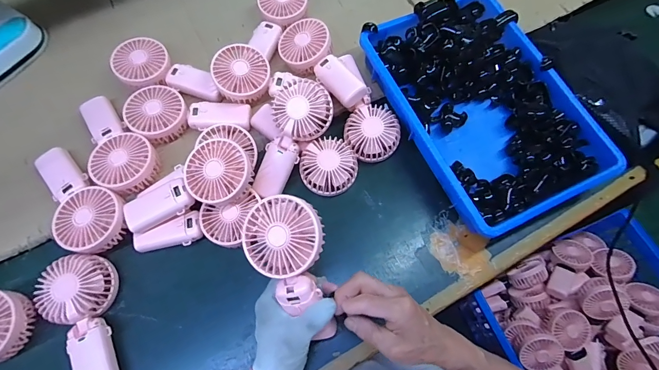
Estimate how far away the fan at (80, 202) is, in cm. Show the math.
Endpoints: (66, 150), (66, 249)
Real span ≈ 14.5 cm
Apparent span = 249 - 150 = 99 px
Focal length ≈ 340 px
Depth = focal length · real span / apparent span = 340 · 14.5 / 99 = 49.8 cm
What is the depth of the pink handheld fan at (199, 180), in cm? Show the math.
Endpoints: (123, 212), (249, 159)
Real span ≈ 18.4 cm
Apparent span = √((249 - 123)² + (212 - 159)²) = 137 px
Depth = focal length · real span / apparent span = 340 · 18.4 / 137 = 45.7 cm
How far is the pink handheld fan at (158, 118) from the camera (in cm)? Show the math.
Endpoints: (122, 114), (187, 114)
Real span ≈ 10.5 cm
Apparent span = 187 - 122 = 65 px
Depth = focal length · real span / apparent span = 340 · 10.5 / 65 = 54.9 cm
